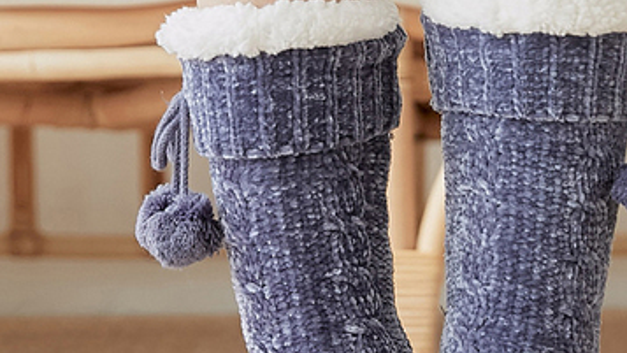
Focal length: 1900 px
Prompt: Measure the blue cable knit sock located at (524, 306) to the white fleece cuff located at (541, 2), straight line.
Response: 138 mm

Prompt: How far does the cord tassel located at (174, 202) extend at its longest?
Response: 76 mm

Prompt: What's the distance from my viewpoint to the blue cable knit sock located at (524, 306)?
Response: 863 mm

